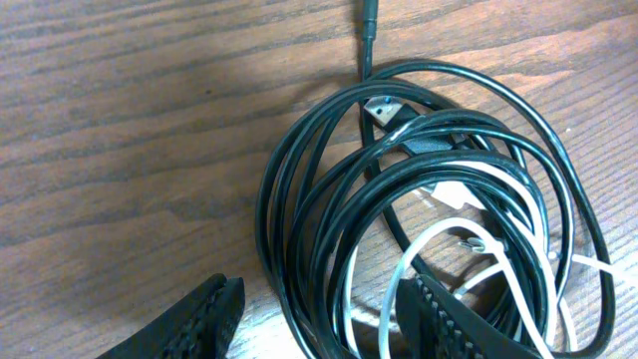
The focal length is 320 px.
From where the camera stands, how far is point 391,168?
0.110m

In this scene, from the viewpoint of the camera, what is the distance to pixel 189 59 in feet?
0.433

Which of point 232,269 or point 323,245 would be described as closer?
point 323,245

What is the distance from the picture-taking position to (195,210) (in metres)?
0.126

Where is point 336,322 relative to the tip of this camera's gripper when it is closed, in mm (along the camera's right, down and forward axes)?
(6, 15, 16)

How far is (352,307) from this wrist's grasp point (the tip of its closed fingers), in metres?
0.046

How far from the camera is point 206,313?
0.253ft

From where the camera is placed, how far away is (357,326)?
13.4cm

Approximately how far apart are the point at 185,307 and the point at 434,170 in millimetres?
93

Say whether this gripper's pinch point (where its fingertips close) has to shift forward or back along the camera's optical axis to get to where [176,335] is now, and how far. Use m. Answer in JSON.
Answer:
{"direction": "back", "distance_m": 0.033}

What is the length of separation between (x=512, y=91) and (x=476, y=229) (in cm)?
7.4

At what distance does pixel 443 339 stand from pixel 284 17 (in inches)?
5.35

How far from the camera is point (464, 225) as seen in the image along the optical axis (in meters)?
0.137

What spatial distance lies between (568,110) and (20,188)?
24.9 centimetres

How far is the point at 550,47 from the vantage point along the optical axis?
17.2cm

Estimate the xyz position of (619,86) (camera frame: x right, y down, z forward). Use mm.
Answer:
(167, -52, 179)

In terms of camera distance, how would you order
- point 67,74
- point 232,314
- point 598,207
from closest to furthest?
1. point 232,314
2. point 67,74
3. point 598,207

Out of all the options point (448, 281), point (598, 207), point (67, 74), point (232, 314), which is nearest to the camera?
point (232, 314)

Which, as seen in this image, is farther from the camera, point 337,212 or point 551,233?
point 551,233

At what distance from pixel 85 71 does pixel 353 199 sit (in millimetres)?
114

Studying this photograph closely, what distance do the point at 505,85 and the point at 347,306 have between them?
5.31 inches

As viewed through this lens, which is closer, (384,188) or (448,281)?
(384,188)

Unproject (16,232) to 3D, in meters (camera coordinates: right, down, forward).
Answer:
(-0.108, 0.019, 0.113)

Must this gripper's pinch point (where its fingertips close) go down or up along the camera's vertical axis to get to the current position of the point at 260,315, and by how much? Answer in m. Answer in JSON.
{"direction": "down", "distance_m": 0.020}

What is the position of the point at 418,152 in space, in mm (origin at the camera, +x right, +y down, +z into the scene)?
(39, -11, 131)

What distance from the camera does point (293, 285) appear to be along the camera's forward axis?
0.119 meters

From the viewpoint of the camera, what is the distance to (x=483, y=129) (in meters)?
0.129
